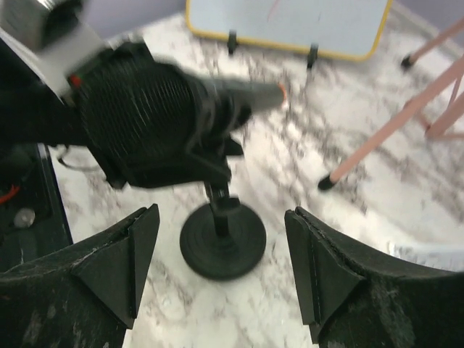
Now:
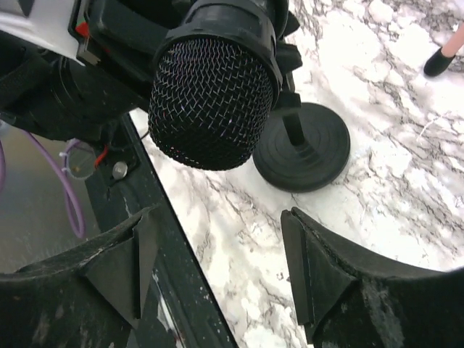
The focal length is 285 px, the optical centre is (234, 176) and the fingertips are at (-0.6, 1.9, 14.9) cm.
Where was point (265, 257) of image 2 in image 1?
[171, 330]
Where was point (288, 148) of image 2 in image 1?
[212, 238]
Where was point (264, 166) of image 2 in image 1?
[187, 247]
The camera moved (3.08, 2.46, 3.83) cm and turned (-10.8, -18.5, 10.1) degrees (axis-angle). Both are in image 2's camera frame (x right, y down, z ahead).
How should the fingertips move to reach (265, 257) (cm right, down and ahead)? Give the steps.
Match in image 1: (171, 330)
Lens distortion: small
Without the rotation = (171, 330) rotated by (10.8, 18.5, -10.1) degrees = (286, 266)
Parallax in x = 286 - 265 = 21 px
Pixels from centre = 286 - 234 = 52 px
Depth = (focal length * move right - pixels from centre * move ahead) / parallax = (285 * 3.08 - 52 * 3.83) / 21 = (877.8 - 199.16) / 21 = 678.64 / 21 = 32.3 cm
Right of the camera = (x - centre x) * depth / focal length = (265 - 234) * 32.3 / 285 = 3.5 cm
Down from the camera = (y - centre y) * depth / focal length = (257 - 176) * 32.3 / 285 = 9.2 cm
Offset = (right, down, depth) - fingertips = (3.5, 9.2, 32.3) - (-0.6, 1.9, 14.9) = (4.1, 7.3, 17.4) cm
If I closed now, would that point be between the fingertips? no
